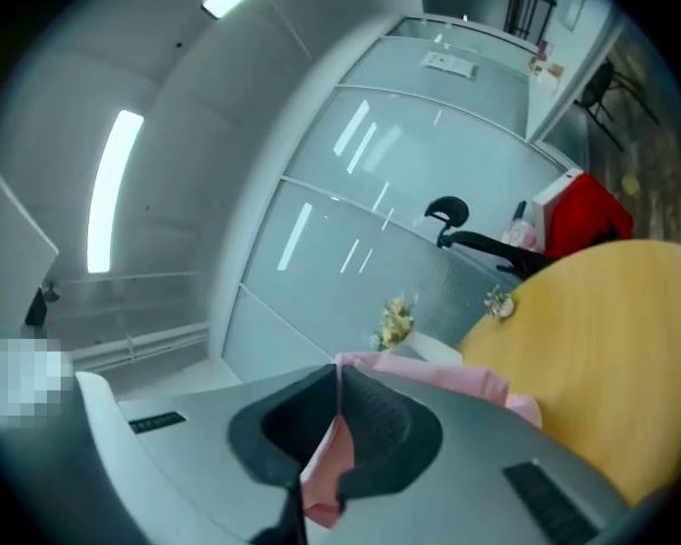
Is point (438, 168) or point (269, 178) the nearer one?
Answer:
Point (438, 168)
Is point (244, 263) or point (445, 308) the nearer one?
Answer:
Point (445, 308)
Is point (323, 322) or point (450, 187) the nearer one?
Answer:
Point (450, 187)
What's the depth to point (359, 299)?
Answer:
1.186 metres
